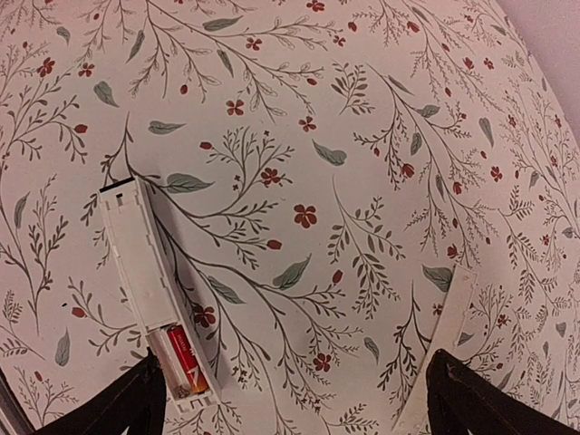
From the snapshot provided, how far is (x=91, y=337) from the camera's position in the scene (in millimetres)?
171

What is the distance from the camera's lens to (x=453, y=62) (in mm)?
266

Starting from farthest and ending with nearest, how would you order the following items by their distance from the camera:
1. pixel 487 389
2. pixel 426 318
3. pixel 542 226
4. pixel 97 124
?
pixel 542 226
pixel 426 318
pixel 97 124
pixel 487 389

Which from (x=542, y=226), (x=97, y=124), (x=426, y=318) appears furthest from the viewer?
(x=542, y=226)

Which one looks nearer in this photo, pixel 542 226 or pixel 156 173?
pixel 156 173

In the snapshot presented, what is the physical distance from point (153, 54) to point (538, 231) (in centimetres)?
40.8

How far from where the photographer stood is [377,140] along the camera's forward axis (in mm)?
232

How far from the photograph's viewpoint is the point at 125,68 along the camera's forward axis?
20.0 centimetres

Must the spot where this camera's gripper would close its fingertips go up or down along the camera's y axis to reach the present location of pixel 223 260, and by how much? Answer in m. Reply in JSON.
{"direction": "up", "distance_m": 0.023}

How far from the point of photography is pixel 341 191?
0.219 meters

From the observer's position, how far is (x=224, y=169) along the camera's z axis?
205 millimetres

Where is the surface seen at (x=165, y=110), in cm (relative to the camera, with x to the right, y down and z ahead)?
(-9.1, -7.6, 20.2)

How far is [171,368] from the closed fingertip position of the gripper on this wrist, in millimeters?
111

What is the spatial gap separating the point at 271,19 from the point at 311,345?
262 millimetres

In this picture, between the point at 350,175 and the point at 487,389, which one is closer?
the point at 487,389

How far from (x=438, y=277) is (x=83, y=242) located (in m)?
0.266

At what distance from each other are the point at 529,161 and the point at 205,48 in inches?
13.66

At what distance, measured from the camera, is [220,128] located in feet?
0.684

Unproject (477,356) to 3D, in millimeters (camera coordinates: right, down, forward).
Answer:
(169, 128, 225)

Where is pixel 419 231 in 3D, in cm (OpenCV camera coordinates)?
(10.0, 1.3, 22.8)

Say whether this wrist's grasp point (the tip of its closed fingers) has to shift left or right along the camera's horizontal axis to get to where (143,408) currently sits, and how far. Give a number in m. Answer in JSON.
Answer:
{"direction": "left", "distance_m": 0.048}

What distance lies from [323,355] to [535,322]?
0.243 meters

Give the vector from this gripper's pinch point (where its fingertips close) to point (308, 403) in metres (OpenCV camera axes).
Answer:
(0.011, 0.083, 0.100)

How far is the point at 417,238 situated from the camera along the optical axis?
0.227 meters

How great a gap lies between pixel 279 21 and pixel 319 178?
14.5cm

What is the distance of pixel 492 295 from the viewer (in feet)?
0.775
